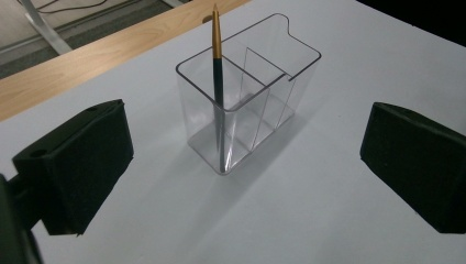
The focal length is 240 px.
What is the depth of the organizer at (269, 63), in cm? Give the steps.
Real span ≈ 14.4 cm
Edges: (186, 133), (296, 40)
Span in pixels = √((296 − 186)² + (133 − 40)²) = 144 px
Depth = focal length × real span / span in pixels = 240 × 14.4 / 144 = 24.0 cm
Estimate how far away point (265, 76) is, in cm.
23.3
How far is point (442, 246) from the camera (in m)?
0.21
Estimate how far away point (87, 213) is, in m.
0.07
